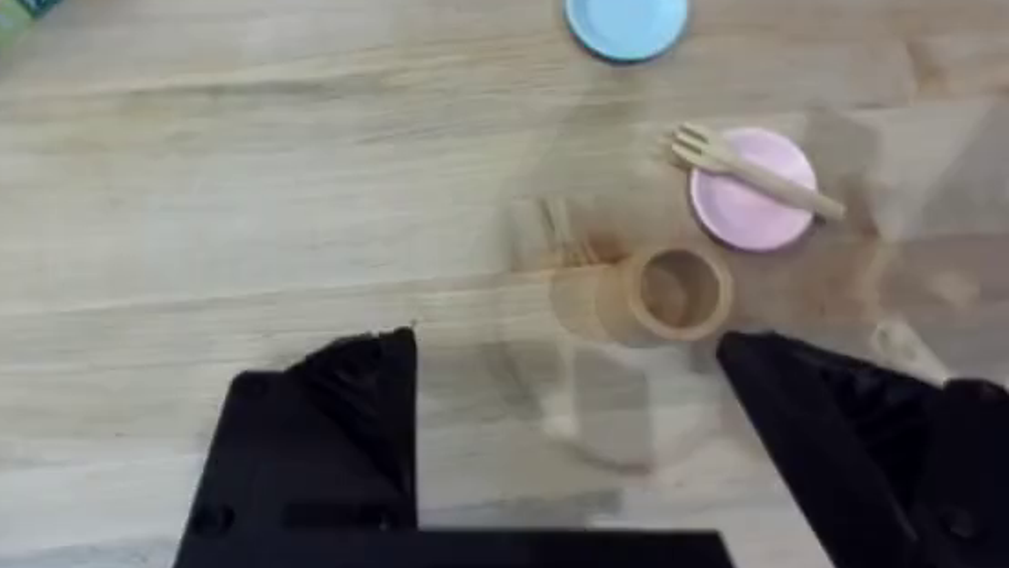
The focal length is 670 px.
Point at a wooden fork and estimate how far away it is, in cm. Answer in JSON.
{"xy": [702, 145], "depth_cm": 41.5}
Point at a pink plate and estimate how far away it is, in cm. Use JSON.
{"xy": [746, 218], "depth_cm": 42.0}
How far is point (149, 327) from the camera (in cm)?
41.0
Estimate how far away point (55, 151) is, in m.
0.42
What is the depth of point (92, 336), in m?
0.41
